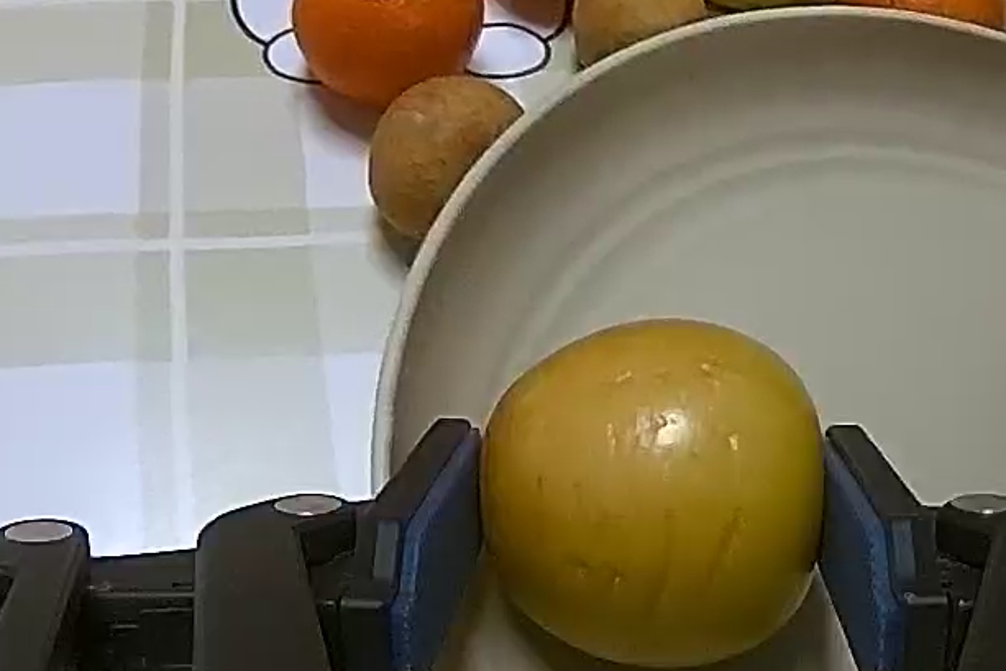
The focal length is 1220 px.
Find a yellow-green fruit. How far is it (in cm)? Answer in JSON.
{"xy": [650, 468], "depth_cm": 13.1}
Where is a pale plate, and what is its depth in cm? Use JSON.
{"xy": [842, 186], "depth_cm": 22.8}
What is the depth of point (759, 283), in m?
0.210
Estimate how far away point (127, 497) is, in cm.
16.3
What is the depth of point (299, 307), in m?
0.192
